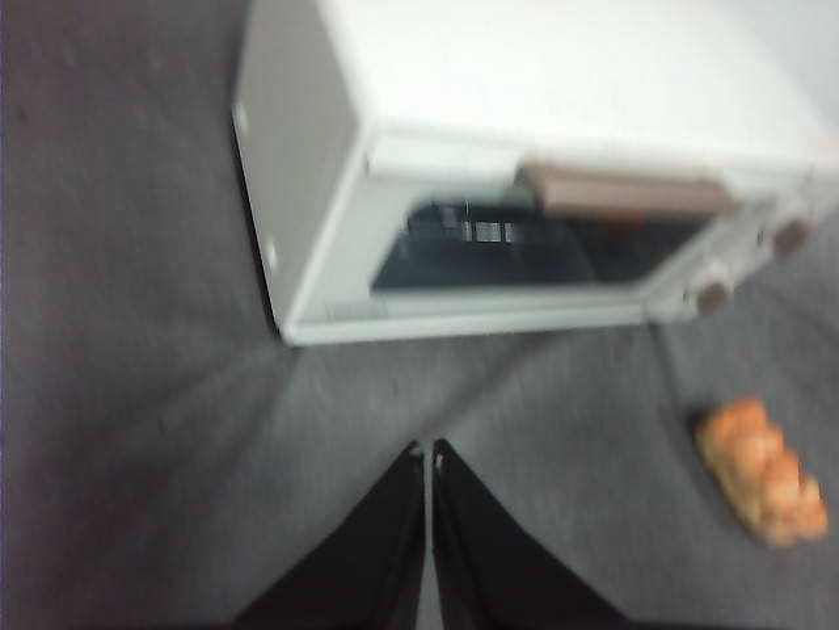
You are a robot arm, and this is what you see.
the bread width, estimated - 6 cm
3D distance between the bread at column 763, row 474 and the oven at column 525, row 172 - 31 cm
